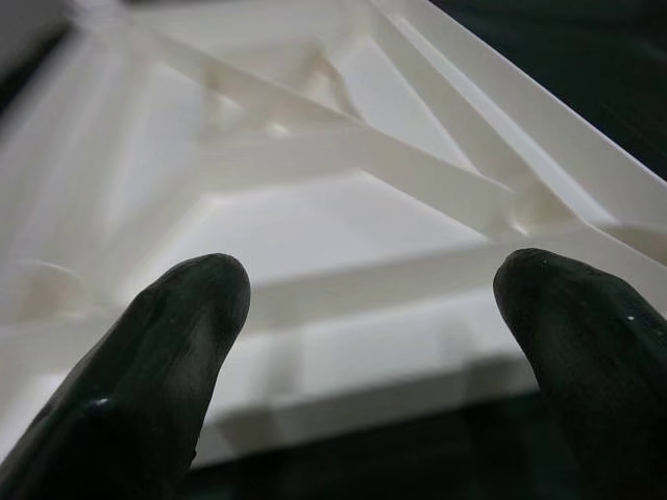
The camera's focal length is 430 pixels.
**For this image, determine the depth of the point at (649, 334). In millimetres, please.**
It's about 61 mm away.

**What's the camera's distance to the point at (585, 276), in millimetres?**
It's 75 mm away.

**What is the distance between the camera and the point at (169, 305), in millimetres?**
Estimated at 71 mm.

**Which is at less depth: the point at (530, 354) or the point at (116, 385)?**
The point at (116, 385) is in front.

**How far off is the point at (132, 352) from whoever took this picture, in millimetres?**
61 mm.

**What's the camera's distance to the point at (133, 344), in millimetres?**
It's about 62 mm away.

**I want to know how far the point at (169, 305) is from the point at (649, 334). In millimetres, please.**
Estimated: 74 mm.

